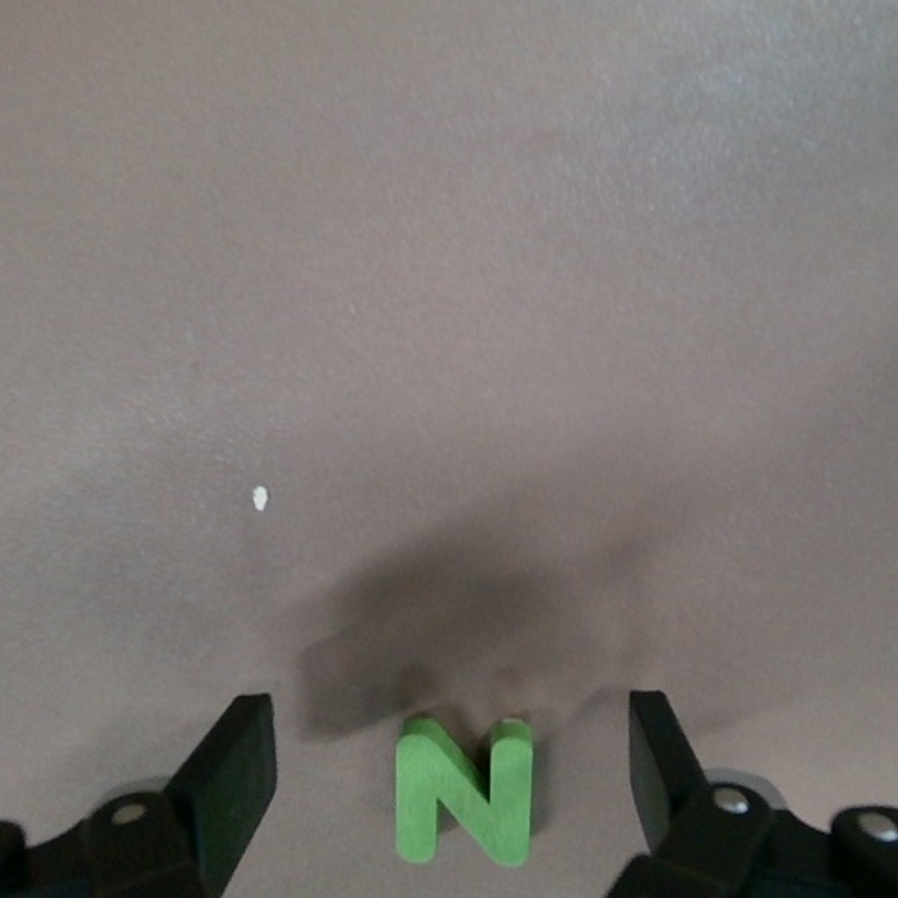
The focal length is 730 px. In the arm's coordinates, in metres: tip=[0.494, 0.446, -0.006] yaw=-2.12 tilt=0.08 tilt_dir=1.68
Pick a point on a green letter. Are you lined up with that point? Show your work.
Green letter: at (433, 771)
Where the gripper would land: (450, 715)
Error right in the image ≈ -0.003 m
Error up in the image ≈ -0.008 m
Image right, in the arm's axes = (cos(yaw), sin(yaw)) = (cos(-2.12), sin(-2.12)) = (-0.522, -0.853)
Image up, in the arm's axes = (-sin(yaw), cos(yaw)) = (0.853, -0.522)
Move = error right × image right + error up × image up = -0.003 × (-0.522, -0.853) + (-0.008) × (0.853, -0.522) = (-0.005, 0.007) m
Target = tip + move = (0.494, 0.446) + (-0.005, 0.007) = (0.489, 0.453) m
Length of the move = √((-0.005)² + 0.007²) = 0.009 m
Lined up (within 0.02 m)? 0.009 < 0.02, so yes
